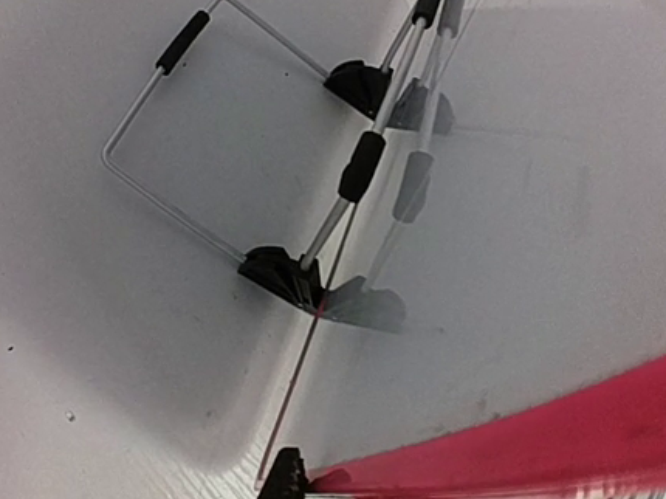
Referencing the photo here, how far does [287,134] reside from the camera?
1.100 ft

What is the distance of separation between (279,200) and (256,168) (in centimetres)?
2.4

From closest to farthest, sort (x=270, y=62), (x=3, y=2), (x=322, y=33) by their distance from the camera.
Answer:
(x=3, y=2), (x=270, y=62), (x=322, y=33)

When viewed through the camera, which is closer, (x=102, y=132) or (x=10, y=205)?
(x=10, y=205)

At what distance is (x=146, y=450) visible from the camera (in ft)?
0.778

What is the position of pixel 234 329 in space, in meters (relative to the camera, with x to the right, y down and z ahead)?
(-0.053, 0.043, 0.280)

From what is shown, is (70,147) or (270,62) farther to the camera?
(270,62)

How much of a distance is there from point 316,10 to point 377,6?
68 mm

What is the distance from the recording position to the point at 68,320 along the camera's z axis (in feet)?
0.778

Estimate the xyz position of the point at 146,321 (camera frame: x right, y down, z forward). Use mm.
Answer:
(-95, 38, 257)

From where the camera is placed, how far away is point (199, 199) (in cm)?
29.2

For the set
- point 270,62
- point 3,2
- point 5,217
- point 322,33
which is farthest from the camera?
point 322,33

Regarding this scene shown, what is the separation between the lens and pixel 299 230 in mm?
318

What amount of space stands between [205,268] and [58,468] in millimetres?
131

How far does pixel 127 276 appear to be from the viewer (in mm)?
258

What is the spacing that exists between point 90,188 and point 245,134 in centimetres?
10.3

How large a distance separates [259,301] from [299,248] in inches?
1.67

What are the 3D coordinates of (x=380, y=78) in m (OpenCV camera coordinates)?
(0.034, -0.120, 0.358)

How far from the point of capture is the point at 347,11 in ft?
1.323

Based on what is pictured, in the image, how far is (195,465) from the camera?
9.72 inches

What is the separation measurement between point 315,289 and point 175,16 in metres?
0.203

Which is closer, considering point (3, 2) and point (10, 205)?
point (10, 205)

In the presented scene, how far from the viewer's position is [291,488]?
79 mm
